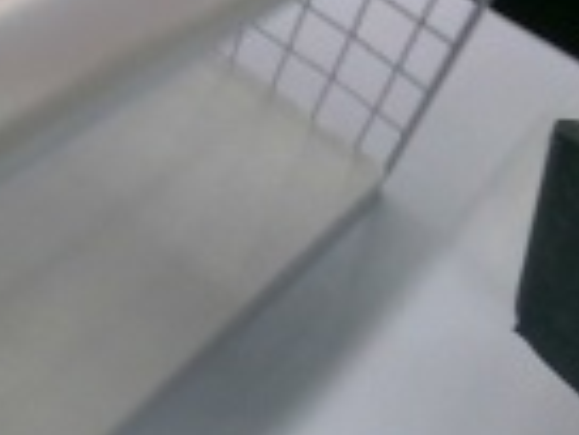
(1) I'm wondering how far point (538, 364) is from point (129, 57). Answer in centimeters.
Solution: 30.1
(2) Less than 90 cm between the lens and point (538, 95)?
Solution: Yes.
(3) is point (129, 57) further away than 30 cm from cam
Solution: No.
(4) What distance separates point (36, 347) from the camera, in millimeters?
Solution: 327
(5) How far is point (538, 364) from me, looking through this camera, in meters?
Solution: 0.419
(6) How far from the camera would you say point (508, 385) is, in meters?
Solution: 0.406
